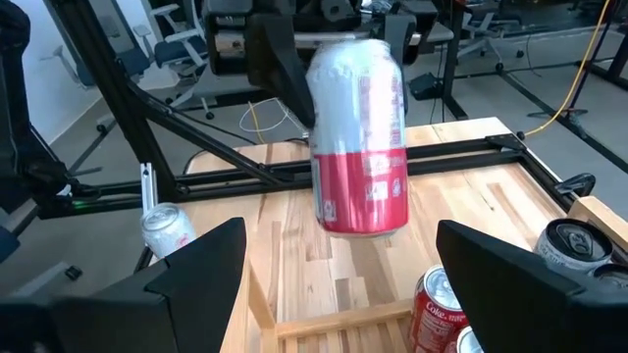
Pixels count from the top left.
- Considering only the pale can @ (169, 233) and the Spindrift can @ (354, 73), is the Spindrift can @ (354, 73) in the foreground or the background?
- The foreground.
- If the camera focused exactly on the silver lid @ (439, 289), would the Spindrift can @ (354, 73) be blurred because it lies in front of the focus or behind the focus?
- In front of the focus.
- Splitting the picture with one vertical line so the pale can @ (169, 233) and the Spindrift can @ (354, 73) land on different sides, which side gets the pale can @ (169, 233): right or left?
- Left.
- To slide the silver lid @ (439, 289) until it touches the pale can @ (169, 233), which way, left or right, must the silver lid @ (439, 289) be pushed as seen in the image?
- Left.
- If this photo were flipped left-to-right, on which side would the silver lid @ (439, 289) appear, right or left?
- Left.
